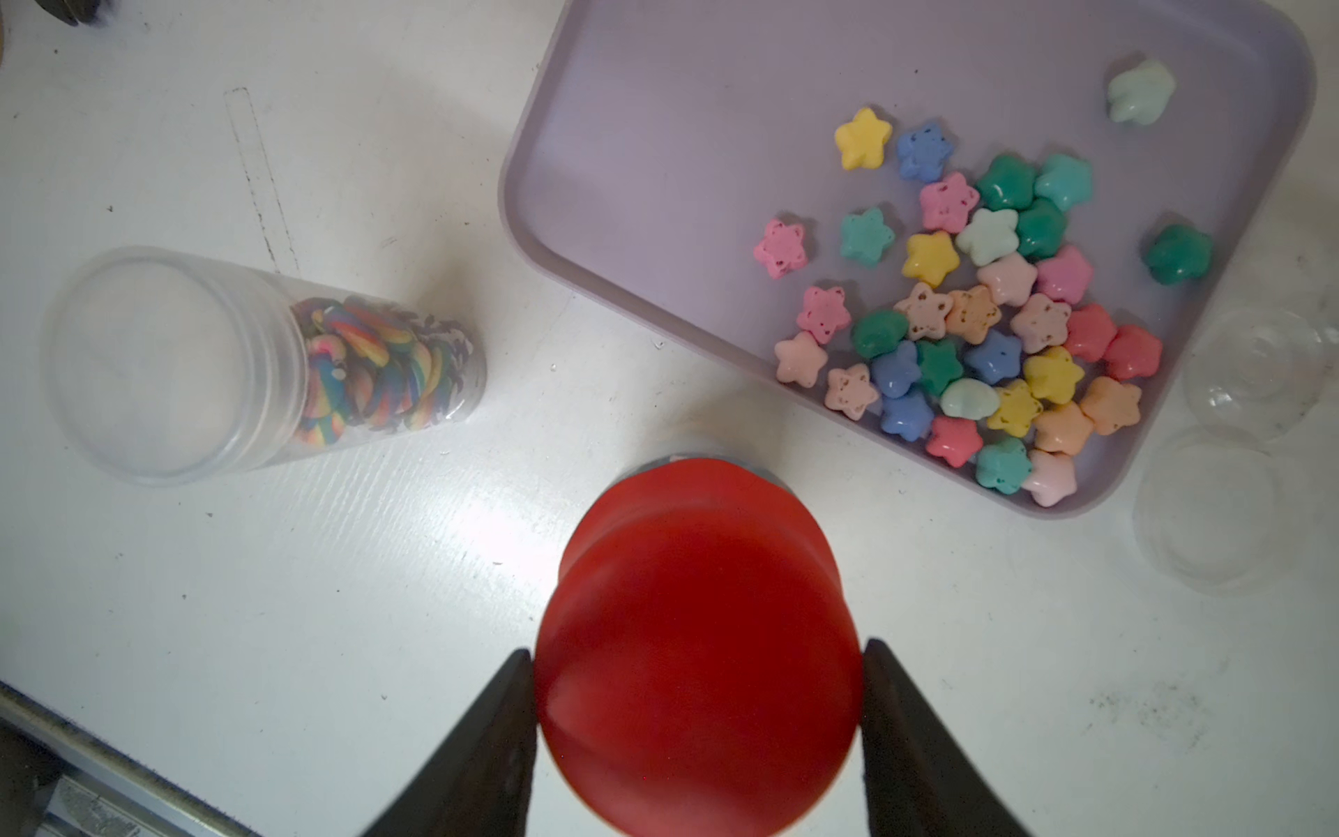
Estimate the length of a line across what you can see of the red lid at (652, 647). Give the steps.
Real size ≈ 6.3 cm
Edge pixels: (536, 647), (859, 647)
Size in the image = 859 − 536 = 323 px
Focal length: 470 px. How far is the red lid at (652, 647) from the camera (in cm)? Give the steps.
Distance = focal length × real size ÷ size in the image = 470 × 6.3 ÷ 323 = 9.2 cm
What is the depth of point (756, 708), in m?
0.086
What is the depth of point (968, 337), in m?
0.210
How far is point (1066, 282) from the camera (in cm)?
20.6
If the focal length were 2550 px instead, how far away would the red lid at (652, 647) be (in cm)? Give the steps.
Distance = focal length × real size ÷ size in the image = 2550 × 6.3 ÷ 323 = 49.7 cm
